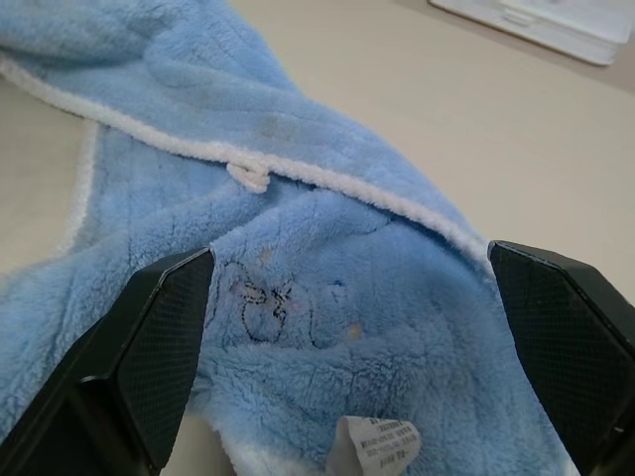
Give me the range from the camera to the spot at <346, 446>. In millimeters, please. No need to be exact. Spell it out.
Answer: ninety-five millimetres
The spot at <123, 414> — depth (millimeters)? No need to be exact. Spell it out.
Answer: sixty millimetres
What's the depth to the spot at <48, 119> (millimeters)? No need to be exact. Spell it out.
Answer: one hundred eighty-five millimetres
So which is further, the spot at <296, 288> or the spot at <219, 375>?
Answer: the spot at <296, 288>
